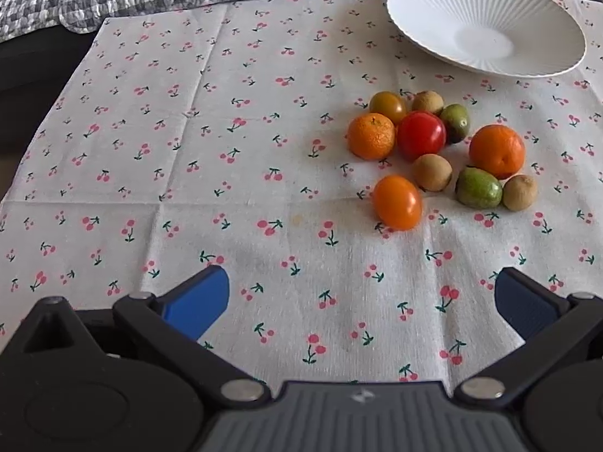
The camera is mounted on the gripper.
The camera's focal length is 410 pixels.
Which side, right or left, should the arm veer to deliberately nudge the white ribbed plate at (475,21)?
right
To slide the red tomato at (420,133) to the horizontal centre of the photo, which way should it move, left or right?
left
